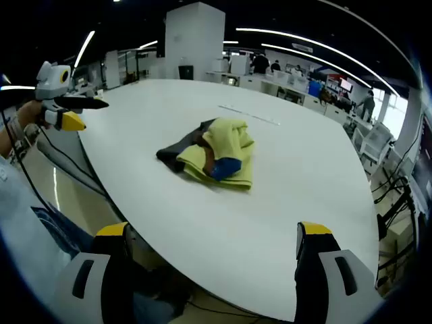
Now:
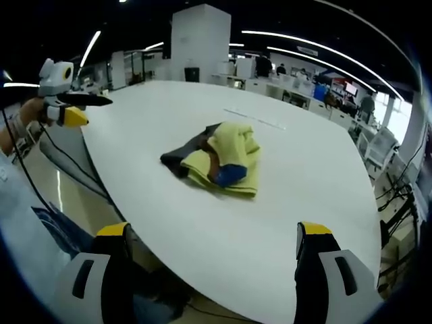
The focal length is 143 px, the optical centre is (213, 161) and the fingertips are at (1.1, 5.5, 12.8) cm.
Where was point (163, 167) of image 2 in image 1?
[159, 162]
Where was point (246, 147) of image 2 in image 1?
[240, 141]
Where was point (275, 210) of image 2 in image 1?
[270, 203]
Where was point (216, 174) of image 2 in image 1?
[211, 168]
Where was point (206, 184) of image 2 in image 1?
[201, 178]
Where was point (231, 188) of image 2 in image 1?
[227, 181]
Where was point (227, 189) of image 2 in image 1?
[223, 182]
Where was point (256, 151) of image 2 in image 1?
[250, 145]
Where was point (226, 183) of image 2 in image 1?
[221, 176]
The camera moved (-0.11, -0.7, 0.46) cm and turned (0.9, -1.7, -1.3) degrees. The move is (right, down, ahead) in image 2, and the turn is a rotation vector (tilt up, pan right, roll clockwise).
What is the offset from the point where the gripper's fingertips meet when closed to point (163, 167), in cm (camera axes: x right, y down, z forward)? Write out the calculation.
Same point in image 1: (159, 162)
Lens distortion: small
Corrected for the turn = (159, 162) rotated by (-0.9, 1.7, 1.3) degrees = (164, 163)
Shift in y = 163 - 167 = -4 px, too small to triangulate
Depth by eye ~ 32.0 cm
Right of the camera ~ -11.6 cm
Down from the camera ~ 1.2 cm
From the fingertips = (right, down, depth) - fingertips = (-11.6, 1.2, 32.0) - (1.1, 5.5, 12.8) = (-12.7, -4.3, 19.2) cm
Is that point where the fingertips would close? no
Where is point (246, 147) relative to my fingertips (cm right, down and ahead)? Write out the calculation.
Same point in image 1: (240, 141)
Lens distortion: small
Corrected for the turn = (240, 141) rotated by (-0.9, 1.7, 1.3) degrees = (245, 144)
Shift in y = 144 - 147 = -3 px, too small to triangulate
Depth by eye ~ 33.5 cm
Right of the camera ~ 7.8 cm
Down from the camera ~ -3.5 cm
From the fingertips = (right, down, depth) - fingertips = (7.8, -3.5, 33.5) - (1.1, 5.5, 12.8) = (6.7, -9.0, 20.7) cm
Is that point where the fingertips would close? no
